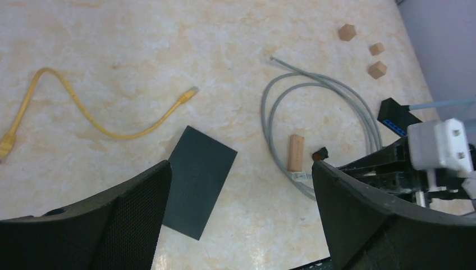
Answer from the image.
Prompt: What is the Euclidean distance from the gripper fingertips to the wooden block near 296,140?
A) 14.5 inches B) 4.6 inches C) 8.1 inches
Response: A) 14.5 inches

